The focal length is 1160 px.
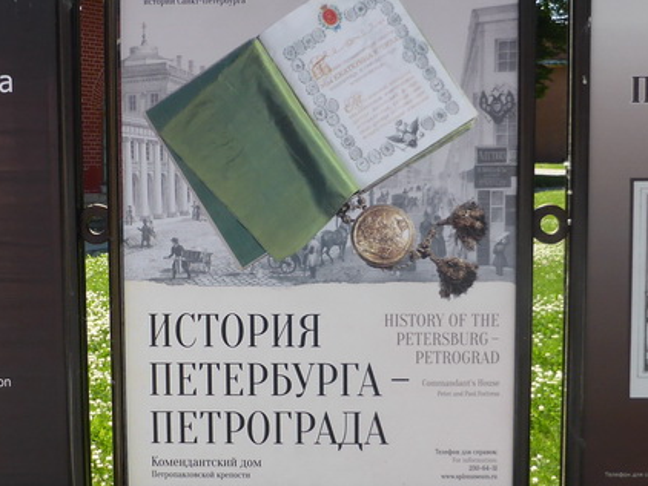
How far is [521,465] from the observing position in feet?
8.36

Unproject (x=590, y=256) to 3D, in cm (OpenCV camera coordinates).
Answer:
(57, 3, 250)

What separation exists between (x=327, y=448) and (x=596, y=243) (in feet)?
2.43

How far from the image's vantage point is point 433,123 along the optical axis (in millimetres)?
2474

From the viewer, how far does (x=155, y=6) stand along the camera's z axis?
2.47 m

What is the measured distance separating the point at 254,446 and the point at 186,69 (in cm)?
84

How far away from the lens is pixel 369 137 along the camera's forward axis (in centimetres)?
250

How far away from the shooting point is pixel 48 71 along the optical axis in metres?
2.49

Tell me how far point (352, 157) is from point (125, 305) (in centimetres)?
59

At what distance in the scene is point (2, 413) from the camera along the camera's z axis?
8.47ft

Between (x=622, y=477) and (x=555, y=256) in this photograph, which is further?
(x=555, y=256)

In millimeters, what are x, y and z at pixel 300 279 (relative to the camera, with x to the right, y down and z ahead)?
(-52, 80, 2518)

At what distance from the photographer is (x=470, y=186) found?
2.49 m

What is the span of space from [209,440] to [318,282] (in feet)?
1.43

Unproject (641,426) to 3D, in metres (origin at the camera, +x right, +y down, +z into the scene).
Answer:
(0.70, 0.40, 2.54)

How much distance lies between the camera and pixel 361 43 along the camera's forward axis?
245 cm

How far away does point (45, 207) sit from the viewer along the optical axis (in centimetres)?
253

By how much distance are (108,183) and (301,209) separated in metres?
0.42

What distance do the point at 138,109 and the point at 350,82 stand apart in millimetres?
458

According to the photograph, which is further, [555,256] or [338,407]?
[555,256]
